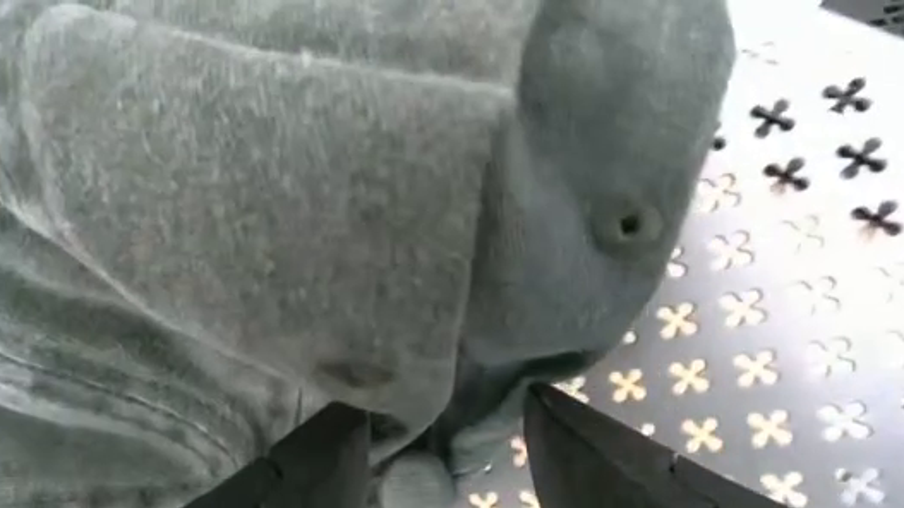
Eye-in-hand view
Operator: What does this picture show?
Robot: A close-up of crumpled grey-green fabric between dark gripper fingers, over a pale surface perforated with flower-like cutouts.
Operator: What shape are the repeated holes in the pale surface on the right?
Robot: Four-petalled flowers or crosses
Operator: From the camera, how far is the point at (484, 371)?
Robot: about 3.8 in
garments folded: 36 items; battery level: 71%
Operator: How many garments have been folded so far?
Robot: 36 items
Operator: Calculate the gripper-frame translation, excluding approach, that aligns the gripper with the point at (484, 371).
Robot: right by 0.2 in and up by 0.5 in
